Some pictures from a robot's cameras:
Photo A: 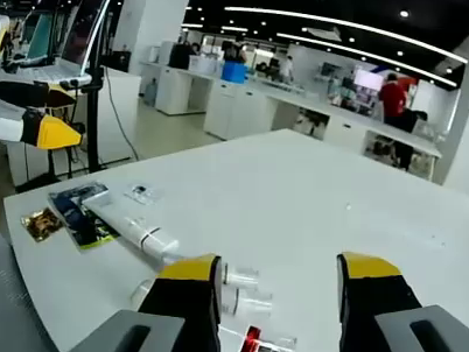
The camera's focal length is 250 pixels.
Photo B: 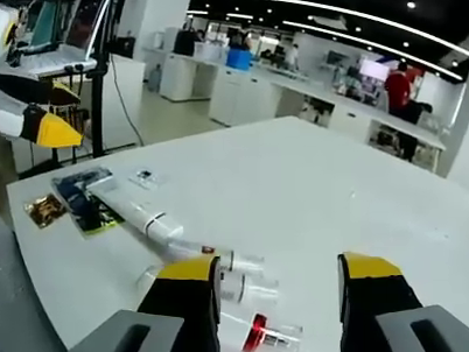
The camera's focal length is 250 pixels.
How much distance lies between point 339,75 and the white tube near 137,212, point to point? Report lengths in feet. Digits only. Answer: 16.2
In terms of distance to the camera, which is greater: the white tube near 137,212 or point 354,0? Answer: point 354,0
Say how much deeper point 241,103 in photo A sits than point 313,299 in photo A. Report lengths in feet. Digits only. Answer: 8.4
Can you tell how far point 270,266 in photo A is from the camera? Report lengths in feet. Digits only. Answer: 1.1
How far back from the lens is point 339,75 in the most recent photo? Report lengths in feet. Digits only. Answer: 14.0
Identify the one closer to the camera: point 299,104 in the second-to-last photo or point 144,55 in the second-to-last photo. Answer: point 299,104 in the second-to-last photo
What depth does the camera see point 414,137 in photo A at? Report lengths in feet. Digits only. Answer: 8.2
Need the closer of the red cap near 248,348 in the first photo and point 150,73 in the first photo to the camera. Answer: red cap near 248,348 in the first photo
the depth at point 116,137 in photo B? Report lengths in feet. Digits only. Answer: 6.5
